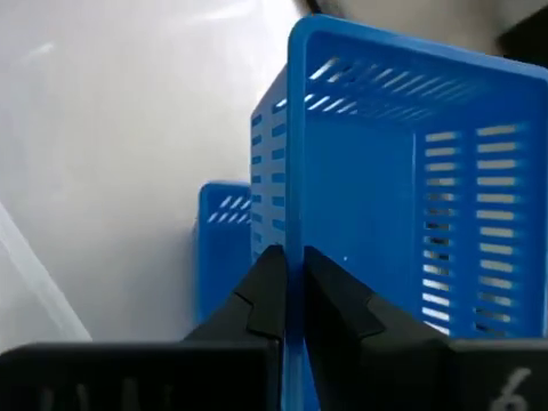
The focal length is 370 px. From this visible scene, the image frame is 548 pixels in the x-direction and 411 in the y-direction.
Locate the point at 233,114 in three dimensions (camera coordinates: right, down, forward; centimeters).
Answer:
(-3.2, -7.1, 29.0)

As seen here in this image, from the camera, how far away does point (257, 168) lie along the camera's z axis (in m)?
0.138

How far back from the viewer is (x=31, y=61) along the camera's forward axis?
23.0 cm

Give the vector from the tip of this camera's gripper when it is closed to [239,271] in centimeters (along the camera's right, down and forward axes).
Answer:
(-2.9, 2.3, 12.3)

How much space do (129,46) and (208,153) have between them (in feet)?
0.312

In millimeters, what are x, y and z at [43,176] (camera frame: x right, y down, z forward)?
(-139, -17, 219)

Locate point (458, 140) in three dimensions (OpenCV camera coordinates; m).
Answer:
(0.084, -0.029, 0.171)

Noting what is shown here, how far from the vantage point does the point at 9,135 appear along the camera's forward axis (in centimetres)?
21.5

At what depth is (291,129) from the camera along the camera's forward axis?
3.80 inches

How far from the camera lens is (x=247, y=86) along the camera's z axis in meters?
0.303

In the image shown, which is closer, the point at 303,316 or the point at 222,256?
the point at 303,316

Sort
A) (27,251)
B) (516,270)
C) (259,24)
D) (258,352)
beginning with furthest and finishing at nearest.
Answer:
(259,24) → (27,251) → (516,270) → (258,352)

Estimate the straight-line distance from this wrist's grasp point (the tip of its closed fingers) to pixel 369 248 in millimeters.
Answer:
78

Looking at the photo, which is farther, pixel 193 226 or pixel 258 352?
pixel 193 226

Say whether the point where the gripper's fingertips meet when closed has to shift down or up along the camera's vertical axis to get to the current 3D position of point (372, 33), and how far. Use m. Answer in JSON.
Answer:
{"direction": "up", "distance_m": 0.069}

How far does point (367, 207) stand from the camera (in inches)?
6.99

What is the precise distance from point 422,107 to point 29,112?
224 mm

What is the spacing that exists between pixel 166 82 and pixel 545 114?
0.229m

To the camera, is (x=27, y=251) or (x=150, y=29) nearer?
(x=27, y=251)

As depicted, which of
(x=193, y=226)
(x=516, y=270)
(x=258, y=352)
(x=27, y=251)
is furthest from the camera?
(x=193, y=226)

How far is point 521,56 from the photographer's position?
2206mm

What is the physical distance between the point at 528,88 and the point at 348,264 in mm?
100

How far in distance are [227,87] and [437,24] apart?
2.060 metres

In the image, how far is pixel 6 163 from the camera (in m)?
0.211

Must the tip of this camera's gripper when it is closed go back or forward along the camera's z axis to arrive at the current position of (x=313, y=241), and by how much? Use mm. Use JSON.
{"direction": "forward", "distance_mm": 58}

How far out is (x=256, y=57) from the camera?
0.313 meters

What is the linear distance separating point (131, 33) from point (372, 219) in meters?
0.218
